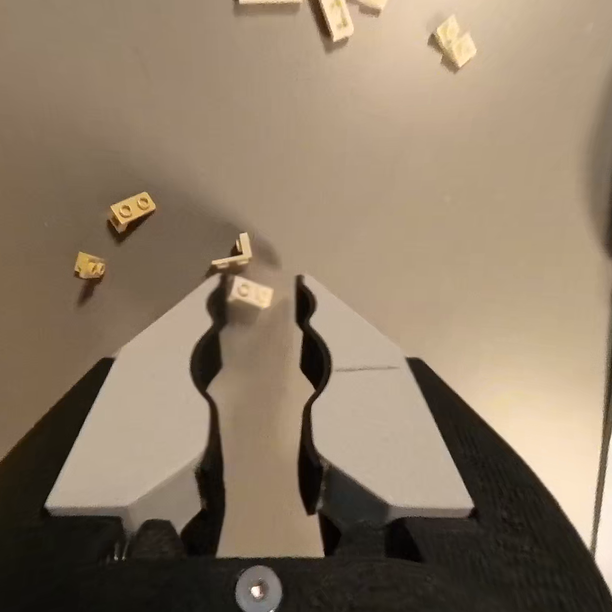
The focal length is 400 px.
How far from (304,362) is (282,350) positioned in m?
0.056

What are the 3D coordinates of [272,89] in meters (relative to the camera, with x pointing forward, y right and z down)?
(0.157, -0.014, -0.085)

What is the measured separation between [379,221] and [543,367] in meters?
0.094

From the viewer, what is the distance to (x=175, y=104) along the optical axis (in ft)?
0.504

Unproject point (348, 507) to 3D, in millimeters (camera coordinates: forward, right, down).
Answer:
(70, 7, 35)

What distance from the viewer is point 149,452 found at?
0.069 meters

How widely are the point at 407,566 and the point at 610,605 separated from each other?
0.027 m

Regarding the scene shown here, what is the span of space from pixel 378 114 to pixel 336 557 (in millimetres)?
156

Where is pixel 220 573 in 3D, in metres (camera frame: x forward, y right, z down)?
(0.050, -0.011, 0.035)

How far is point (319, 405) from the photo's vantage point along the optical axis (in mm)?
82

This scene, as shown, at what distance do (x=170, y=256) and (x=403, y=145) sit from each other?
10.3 centimetres

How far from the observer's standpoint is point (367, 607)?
4.9cm

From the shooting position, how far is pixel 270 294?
0.540 feet

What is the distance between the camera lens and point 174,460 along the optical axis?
68 millimetres

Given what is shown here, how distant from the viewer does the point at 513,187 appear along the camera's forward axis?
0.172 m

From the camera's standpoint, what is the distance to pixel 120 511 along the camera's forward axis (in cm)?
6.0

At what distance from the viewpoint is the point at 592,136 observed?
0.173m
